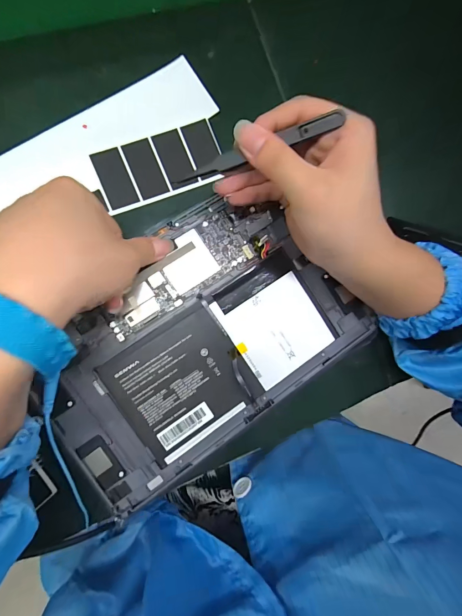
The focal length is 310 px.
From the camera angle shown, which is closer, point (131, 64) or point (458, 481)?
point (458, 481)

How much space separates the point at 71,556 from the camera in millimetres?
356

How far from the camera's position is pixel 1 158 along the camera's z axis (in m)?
0.247

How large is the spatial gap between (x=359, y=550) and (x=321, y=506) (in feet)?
0.145

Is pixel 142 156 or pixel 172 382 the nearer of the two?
pixel 172 382

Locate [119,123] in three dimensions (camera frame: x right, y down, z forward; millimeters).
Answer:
(-95, -157, 264)

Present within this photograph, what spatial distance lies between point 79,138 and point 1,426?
230mm

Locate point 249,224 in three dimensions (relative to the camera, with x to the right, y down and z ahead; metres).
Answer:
(0.015, -0.069, 0.254)

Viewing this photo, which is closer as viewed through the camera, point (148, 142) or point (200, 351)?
point (200, 351)

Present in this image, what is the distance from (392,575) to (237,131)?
28.4 centimetres

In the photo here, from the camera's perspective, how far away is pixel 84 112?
0.855ft

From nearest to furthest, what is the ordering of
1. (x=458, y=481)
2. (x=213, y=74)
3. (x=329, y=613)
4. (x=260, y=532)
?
(x=329, y=613) → (x=458, y=481) → (x=260, y=532) → (x=213, y=74)

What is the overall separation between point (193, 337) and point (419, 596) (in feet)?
0.682

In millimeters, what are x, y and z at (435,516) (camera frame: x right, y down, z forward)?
(139, 142, 211)

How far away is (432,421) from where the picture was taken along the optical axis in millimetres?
441

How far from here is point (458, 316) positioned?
22.1 cm

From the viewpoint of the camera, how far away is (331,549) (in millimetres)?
212

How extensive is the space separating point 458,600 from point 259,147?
0.280m

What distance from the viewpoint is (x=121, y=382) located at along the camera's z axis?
0.760ft

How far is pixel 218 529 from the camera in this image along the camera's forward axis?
0.298 meters

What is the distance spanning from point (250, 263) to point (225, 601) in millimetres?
235

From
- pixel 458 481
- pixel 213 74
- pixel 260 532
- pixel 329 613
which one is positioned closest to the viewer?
pixel 329 613

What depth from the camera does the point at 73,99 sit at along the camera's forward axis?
26.0 centimetres
